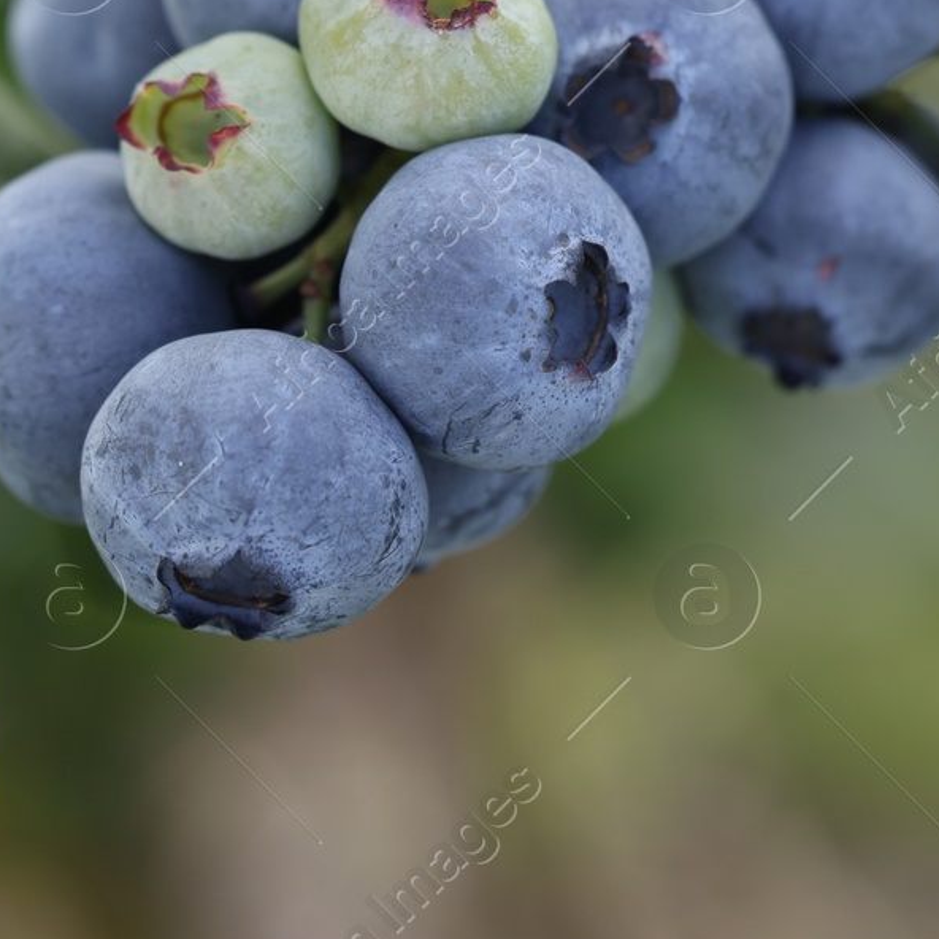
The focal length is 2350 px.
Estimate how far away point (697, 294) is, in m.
0.115
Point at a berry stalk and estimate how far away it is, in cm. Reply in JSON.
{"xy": [325, 254], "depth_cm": 10.2}
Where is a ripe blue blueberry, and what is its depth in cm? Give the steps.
Pixel: (61, 318)
Edges: (13, 492), (111, 157)
Size in pixels = √((111 - 13)² + (492 - 157)²) = 349 px
True size ≈ 1.5 cm
Depth = focal length · true size / size in pixels = 2350 · 1.5 / 349 = 10.1 cm
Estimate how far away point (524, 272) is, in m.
0.094
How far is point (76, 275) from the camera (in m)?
0.101
